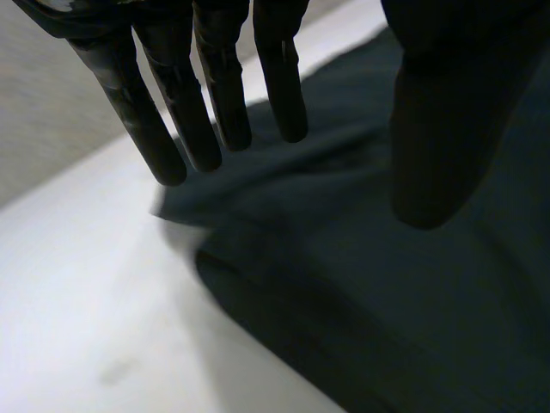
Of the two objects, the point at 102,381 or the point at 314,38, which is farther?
the point at 314,38

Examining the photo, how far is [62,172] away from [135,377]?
0.586 meters

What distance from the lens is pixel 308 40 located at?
2.433 feet

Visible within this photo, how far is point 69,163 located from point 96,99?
140mm

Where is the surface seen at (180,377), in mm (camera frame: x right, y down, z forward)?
(-61, 107, 214)

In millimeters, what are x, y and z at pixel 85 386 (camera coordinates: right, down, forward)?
(-134, 125, 236)

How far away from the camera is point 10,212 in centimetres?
61.5

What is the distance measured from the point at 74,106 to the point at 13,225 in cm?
24.8

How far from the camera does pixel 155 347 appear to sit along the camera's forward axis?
24.0 cm

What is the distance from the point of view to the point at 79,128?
664mm

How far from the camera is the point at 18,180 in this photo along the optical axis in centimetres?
64.4

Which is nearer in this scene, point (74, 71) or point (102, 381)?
point (102, 381)

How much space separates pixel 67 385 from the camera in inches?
9.55

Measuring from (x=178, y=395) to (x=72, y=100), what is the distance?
2.085 ft

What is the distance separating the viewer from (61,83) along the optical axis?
623 mm

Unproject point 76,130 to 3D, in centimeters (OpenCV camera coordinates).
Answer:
(-39.4, -15.7, 66.3)

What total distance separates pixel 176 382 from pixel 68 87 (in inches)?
24.84

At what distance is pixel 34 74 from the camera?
59.8 centimetres

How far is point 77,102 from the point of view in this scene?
647mm

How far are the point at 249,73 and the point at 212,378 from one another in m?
0.641

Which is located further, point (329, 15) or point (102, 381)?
point (329, 15)
